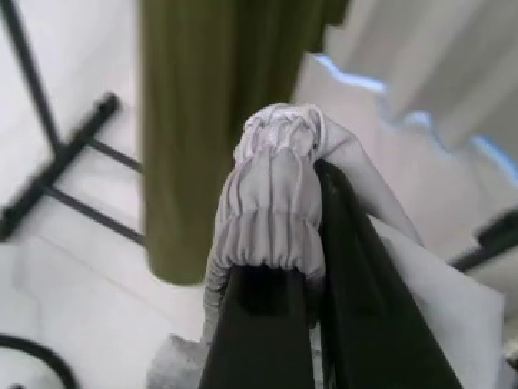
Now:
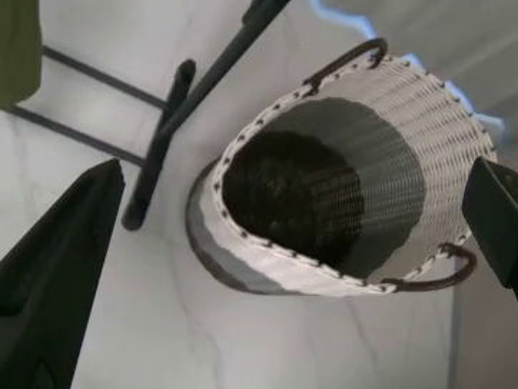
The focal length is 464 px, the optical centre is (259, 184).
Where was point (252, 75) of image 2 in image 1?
[448, 251]
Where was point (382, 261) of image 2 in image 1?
out of view
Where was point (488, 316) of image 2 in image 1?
out of view
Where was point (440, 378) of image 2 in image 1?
out of view
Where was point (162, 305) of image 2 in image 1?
out of view
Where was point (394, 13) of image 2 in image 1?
out of view
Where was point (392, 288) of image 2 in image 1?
out of view
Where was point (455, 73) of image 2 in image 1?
out of view
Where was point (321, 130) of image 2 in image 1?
out of view
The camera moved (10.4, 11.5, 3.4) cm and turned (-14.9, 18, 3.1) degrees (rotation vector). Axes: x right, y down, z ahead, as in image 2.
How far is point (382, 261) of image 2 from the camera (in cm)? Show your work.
Match in image 1: out of view, so can't triangulate
Estimated depth ≈ 80.9 cm
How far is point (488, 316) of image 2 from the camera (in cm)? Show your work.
Match in image 1: out of view, so can't triangulate
Estimated depth ≈ 117.5 cm
